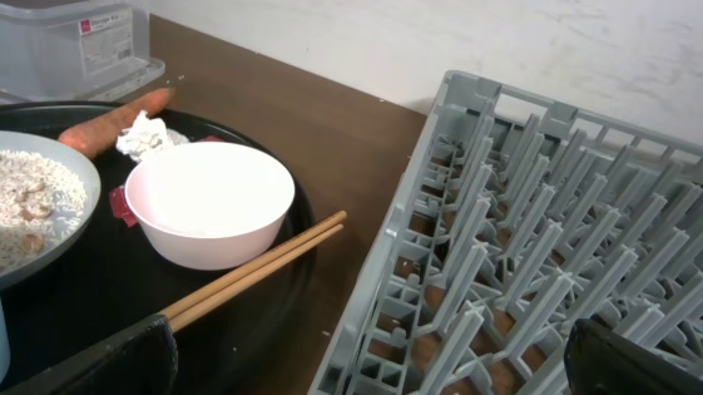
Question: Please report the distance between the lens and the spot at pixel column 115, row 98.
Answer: 18.5 inches

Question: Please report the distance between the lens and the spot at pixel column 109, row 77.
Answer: 18.6 inches

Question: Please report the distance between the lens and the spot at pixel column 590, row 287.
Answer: 12.0 inches

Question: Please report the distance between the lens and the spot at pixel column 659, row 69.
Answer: 18.7 inches

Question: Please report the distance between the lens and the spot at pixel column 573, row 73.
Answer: 20.3 inches

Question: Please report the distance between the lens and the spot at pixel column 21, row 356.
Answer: 9.2 inches

